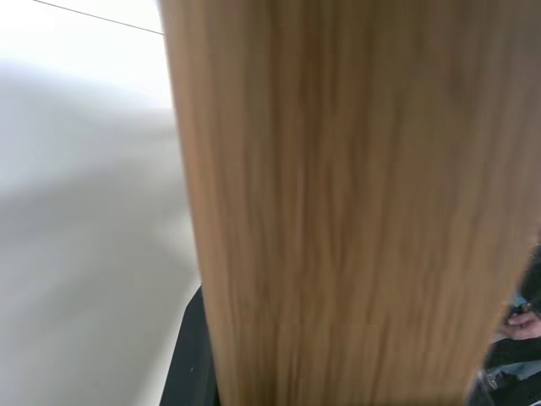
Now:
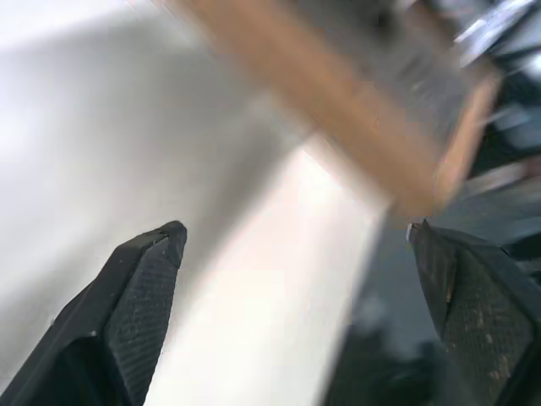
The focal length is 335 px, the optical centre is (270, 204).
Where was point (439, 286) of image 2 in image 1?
on the gripper
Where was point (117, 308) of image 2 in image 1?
on the gripper
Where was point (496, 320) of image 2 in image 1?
on the gripper
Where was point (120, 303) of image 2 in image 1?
on the gripper
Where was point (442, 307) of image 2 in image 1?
on the gripper
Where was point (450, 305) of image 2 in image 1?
on the gripper
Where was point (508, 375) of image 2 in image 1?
on the gripper
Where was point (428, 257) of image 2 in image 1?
on the gripper
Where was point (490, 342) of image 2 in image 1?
on the gripper
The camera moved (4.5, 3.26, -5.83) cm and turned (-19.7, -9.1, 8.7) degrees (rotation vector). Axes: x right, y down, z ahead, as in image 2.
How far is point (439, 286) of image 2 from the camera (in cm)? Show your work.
Match in image 1: it moves with the camera, so can't triangulate
Depth ~ 8.3 cm
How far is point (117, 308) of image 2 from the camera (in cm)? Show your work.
Match in image 1: it moves with the camera, so can't triangulate
Depth ~ 6.1 cm
